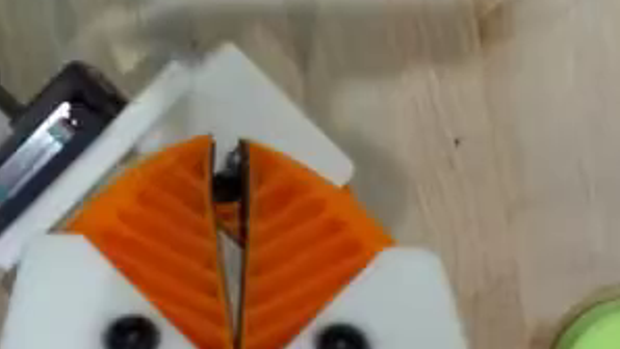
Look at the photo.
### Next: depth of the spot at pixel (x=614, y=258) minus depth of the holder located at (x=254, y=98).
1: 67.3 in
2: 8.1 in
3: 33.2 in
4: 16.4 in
2

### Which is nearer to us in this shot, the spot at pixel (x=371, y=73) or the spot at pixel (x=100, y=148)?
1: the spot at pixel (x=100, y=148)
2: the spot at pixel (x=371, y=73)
1

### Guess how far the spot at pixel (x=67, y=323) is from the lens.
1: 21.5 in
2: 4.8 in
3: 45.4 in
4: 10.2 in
2

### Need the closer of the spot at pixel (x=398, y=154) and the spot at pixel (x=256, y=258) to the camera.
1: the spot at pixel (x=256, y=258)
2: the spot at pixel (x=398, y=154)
1

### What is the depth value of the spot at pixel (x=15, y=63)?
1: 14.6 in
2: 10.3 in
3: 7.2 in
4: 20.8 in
1

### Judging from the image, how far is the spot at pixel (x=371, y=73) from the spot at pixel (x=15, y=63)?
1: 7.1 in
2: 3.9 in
1

